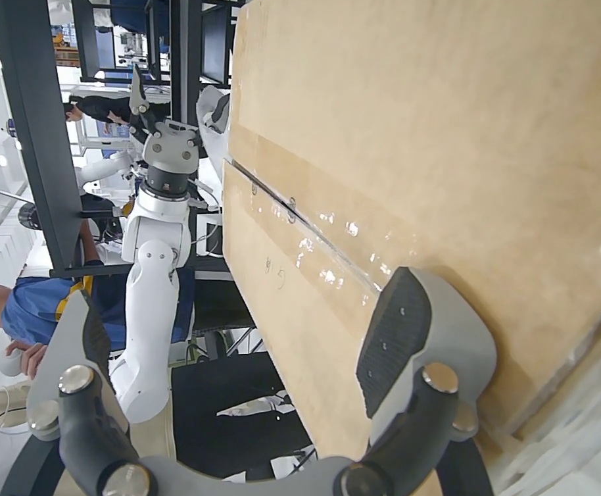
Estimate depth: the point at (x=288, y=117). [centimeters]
Its depth is about 18.4 cm.

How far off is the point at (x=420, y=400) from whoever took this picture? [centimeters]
Somewhere near 7.1 cm.

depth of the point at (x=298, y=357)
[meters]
0.204 m or so.

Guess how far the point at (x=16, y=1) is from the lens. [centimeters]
It's 49.2 cm away.

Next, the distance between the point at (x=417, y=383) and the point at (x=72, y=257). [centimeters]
My estimate is 89.9 cm.

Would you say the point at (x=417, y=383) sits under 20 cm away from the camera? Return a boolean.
true

